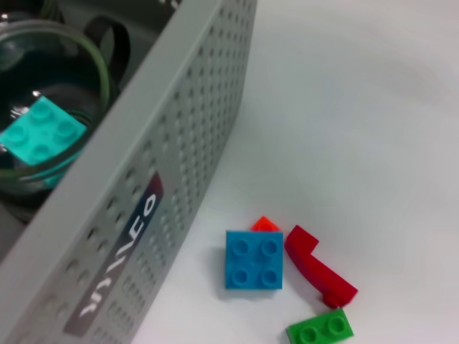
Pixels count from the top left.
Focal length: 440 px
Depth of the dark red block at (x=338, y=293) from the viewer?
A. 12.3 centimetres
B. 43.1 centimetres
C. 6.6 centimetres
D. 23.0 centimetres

D

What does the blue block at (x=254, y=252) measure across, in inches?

1.2 inches

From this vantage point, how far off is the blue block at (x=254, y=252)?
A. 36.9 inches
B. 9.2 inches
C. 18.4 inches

B

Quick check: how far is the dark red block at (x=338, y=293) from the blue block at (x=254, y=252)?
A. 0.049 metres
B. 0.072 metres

A

